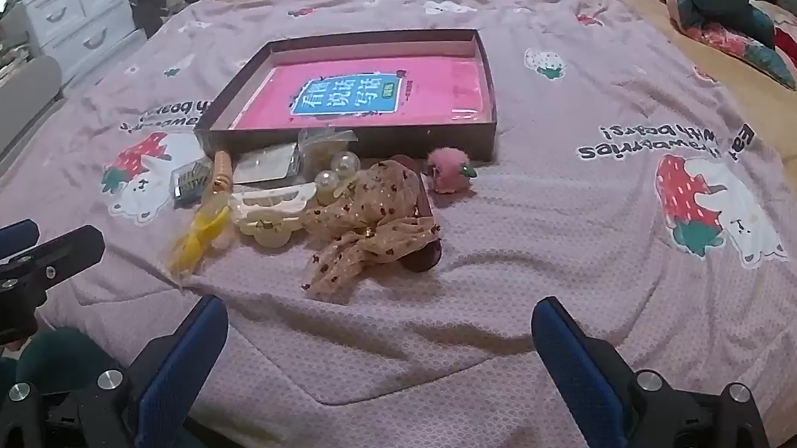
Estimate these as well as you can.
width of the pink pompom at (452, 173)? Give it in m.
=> Around 0.032 metres
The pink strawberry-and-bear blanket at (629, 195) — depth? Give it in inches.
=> Around 10.5 inches
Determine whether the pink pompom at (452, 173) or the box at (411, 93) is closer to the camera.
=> The pink pompom
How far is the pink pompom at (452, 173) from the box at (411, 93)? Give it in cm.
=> Around 17.0 centimetres
